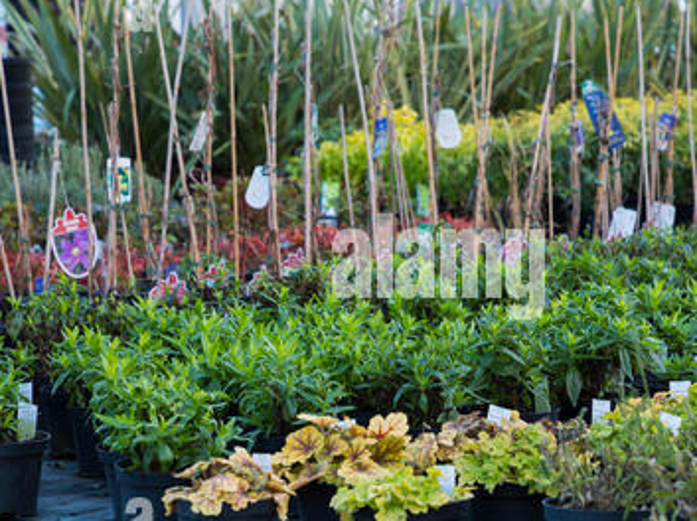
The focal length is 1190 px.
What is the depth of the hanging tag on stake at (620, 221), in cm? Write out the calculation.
Edge pixels: (622, 207), (622, 238)
Physical size ~ 17.6 cm
Size in the image = 238 - 207 = 31 px
Distance from the camera = focal length * physical size / size in the image = 1190 * 17.6 / 31 = 675.6 cm
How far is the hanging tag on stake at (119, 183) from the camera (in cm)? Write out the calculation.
Edge pixels: (118, 157), (120, 205)
Physical size ~ 23.7 cm
Size in the image = sqrt((120 - 118)**2 + (205 - 157)**2) = 48 px
Distance from the camera = focal length * physical size / size in the image = 1190 * 23.7 / 48 = 587.6 cm
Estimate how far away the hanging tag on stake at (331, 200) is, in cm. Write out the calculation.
Edge pixels: (331, 180), (328, 224)
Physical size ~ 30.4 cm
Size in the image = sqrt((331 - 328)**2 + (224 - 180)**2) = 44 px
Distance from the camera = focal length * physical size / size in the image = 1190 * 30.4 / 44 = 822.2 cm
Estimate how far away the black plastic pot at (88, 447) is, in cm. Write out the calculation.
Edge pixels: (77, 407), (93, 478)
Physical size ~ 28.7 cm
Size in the image = sqrt((93 - 77)**2 + (478 - 407)**2) = 73 px
Distance from the camera = focal length * physical size / size in the image = 1190 * 28.7 / 73 = 467.8 cm
